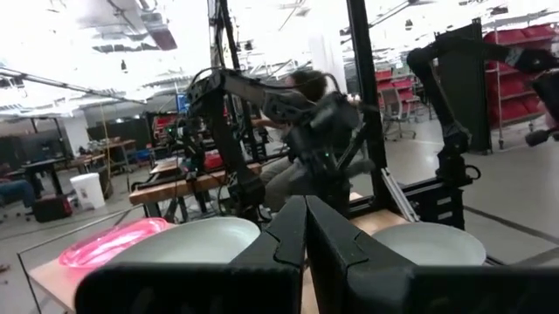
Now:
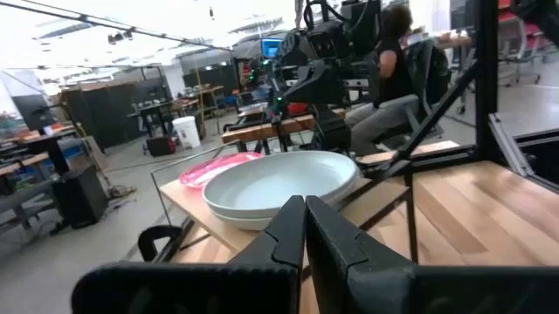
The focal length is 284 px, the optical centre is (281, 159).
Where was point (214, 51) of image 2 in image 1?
[126, 103]
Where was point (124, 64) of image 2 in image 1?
[8, 113]
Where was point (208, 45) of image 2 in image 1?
[119, 98]
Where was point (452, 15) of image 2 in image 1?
[347, 82]
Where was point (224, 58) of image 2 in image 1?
[136, 112]
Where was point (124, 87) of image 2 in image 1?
[6, 140]
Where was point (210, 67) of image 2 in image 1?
[121, 120]
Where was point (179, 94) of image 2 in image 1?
[81, 148]
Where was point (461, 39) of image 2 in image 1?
[356, 102]
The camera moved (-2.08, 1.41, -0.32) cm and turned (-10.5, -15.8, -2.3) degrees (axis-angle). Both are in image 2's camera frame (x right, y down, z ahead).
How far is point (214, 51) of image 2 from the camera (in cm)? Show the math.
Match in image 1: (126, 103)
Lens distortion: small
Corrected for the turn = (126, 103) rotated by (10.5, 15.8, 2.3) degrees = (214, 50)
Disparity in y = 50 - 51 = -1 px, too small to triangulate
Depth ≈ 525.3 cm
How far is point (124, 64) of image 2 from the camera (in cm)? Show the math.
Match in image 1: (8, 113)
Lens distortion: small
Corrected for the turn = (8, 113) rotated by (10.5, 15.8, 2.3) degrees = (124, 63)
Disparity in y = 63 - 64 = -1 px, too small to triangulate
Depth ≈ 506.0 cm
